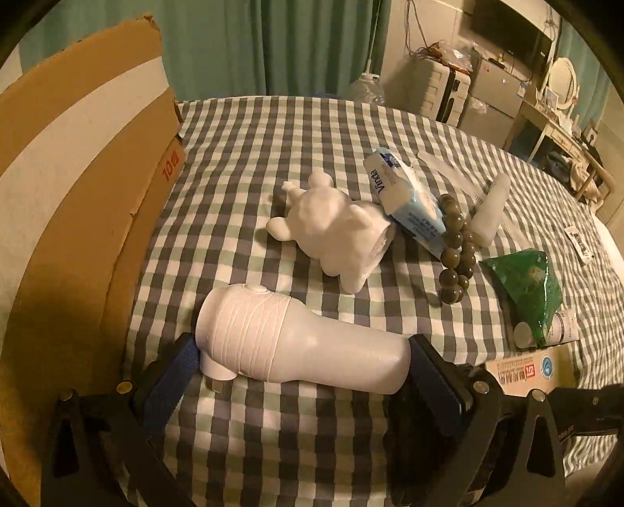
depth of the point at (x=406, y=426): 4 inches
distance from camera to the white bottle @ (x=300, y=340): 4 inches
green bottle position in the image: not in the image
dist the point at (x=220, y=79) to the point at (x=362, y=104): 54 inches
